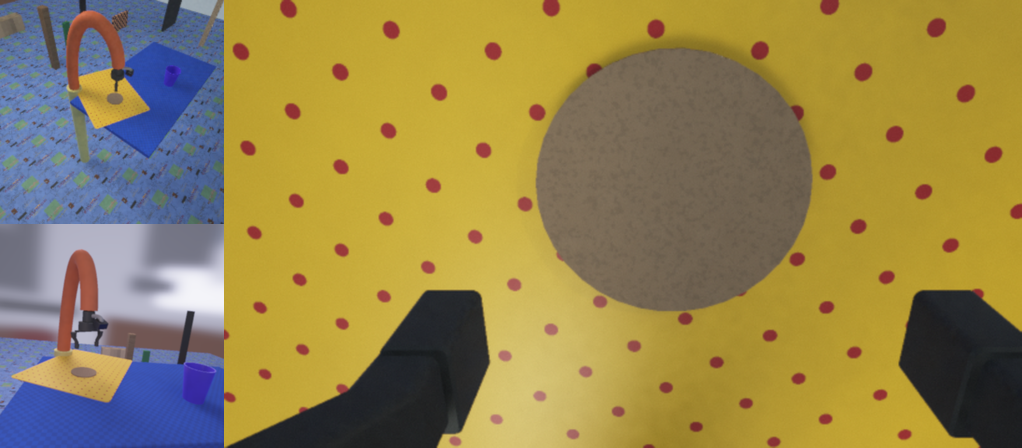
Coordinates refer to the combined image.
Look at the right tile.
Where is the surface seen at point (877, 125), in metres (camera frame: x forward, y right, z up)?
(0.179, 0.086, 0.033)

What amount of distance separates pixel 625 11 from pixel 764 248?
0.313 feet

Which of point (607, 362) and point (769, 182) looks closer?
point (769, 182)

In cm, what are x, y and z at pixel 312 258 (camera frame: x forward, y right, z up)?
(21.1, -12.4, -1.4)

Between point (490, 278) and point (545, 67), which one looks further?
point (490, 278)

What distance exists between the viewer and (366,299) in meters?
0.216

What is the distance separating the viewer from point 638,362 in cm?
22.0

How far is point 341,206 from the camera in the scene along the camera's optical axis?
0.201 meters

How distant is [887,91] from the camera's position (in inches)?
6.87

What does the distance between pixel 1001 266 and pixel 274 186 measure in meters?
0.273

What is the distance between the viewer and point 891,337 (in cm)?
20.8

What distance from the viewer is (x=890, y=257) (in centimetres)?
19.6

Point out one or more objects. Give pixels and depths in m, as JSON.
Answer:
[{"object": "coaster", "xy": [674, 180], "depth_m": 0.186}]

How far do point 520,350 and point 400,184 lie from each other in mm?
83

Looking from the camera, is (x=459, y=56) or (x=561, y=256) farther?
(x=561, y=256)

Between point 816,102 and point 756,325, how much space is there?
0.088m

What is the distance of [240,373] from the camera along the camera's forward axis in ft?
0.769

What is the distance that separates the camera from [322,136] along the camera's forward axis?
0.192 metres
